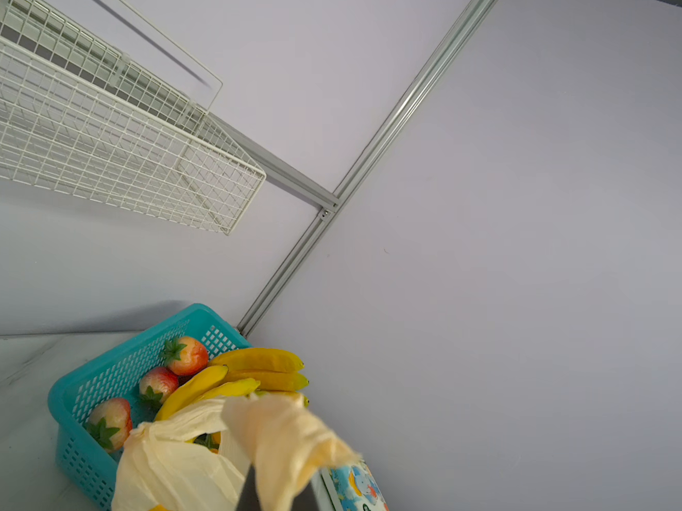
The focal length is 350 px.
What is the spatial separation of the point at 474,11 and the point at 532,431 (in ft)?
2.445

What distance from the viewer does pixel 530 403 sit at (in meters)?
0.662

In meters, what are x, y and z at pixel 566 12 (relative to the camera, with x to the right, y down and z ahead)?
(0.390, -0.404, 0.710)

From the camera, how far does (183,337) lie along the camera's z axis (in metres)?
0.544

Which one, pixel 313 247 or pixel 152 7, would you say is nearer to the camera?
pixel 152 7

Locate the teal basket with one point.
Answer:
[83, 386]

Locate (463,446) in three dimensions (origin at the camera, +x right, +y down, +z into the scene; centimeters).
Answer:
(22.0, 33.4, 69.1)

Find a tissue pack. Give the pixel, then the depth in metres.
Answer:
(364, 510), 0.607 metres

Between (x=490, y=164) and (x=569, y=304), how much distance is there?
268 mm

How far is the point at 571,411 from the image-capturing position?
640mm

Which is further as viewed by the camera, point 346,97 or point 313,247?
point 313,247

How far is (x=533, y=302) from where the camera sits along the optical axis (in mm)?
678

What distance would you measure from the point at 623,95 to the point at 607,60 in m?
0.065

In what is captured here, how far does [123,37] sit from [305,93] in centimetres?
29.4

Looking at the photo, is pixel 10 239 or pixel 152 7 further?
pixel 10 239

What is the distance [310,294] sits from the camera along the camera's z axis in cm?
85.3

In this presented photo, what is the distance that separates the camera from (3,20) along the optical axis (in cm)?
25.2

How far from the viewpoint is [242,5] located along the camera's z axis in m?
0.414

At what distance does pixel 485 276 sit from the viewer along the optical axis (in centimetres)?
71.1
